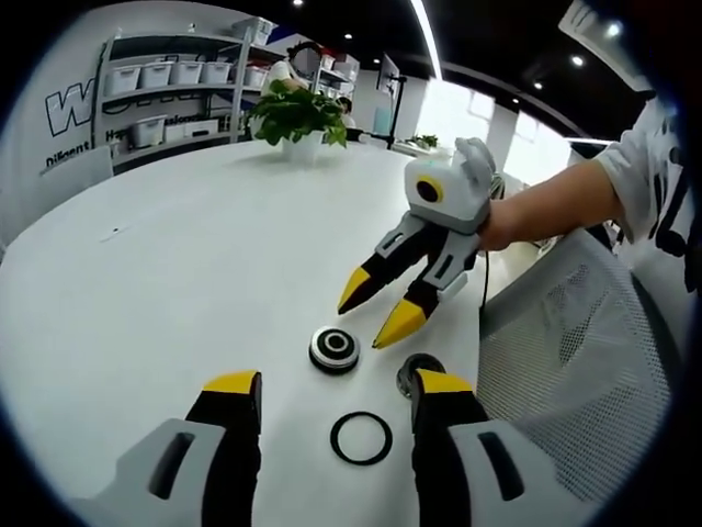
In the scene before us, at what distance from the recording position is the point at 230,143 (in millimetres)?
2064

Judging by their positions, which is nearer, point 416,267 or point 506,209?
point 506,209

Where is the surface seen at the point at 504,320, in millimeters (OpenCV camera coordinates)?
(214, 72, 256)

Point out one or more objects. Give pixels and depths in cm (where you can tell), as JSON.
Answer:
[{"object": "ring", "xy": [361, 437]}, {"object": "wheel", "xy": [333, 347], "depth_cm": 18.1}]

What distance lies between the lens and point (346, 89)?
376.7 cm

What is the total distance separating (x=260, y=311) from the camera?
0.717ft

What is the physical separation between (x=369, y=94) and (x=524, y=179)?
4053mm

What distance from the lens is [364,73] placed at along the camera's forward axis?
163.01 inches

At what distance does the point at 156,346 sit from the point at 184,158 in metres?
0.911

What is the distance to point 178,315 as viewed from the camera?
0.187 metres

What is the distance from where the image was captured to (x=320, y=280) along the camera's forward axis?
10.81 inches

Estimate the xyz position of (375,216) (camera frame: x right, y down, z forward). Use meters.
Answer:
(0.060, -0.102, 0.461)

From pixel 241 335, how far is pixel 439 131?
5593mm

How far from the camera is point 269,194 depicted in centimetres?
47.0

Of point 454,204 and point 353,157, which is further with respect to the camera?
point 353,157

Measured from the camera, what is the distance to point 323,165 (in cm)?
78.1

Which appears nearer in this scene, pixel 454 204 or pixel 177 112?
pixel 454 204

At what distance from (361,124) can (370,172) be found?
489.8 cm
